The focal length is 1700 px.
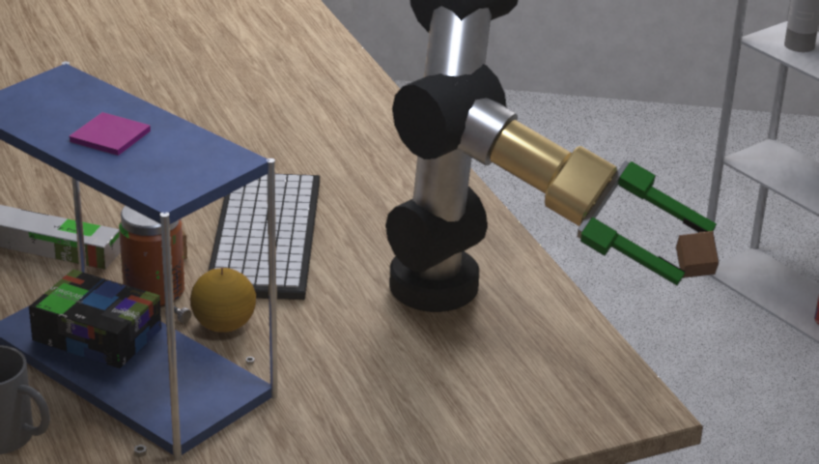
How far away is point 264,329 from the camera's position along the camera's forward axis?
2.132 metres

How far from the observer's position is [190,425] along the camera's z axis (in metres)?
1.940

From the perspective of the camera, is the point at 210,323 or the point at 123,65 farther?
the point at 123,65

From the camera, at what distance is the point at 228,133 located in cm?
256.0

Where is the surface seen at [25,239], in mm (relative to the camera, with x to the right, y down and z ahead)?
(-507, 10, 2252)

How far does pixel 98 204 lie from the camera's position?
7.792ft

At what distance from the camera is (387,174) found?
2.471m

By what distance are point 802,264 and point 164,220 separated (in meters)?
2.262

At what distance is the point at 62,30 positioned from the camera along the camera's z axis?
9.339ft

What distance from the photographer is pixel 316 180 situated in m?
2.422

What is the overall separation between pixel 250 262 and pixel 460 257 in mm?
277

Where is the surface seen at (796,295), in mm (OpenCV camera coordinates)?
(817, 134, 3601)

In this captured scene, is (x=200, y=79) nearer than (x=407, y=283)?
No

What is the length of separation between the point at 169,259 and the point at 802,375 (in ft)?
6.284

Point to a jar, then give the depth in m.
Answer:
(149, 254), 2.117 m

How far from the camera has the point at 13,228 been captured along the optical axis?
224.9cm

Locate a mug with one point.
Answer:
(17, 402)

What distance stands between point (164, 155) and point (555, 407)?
55.1 centimetres

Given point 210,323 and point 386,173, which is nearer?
point 210,323
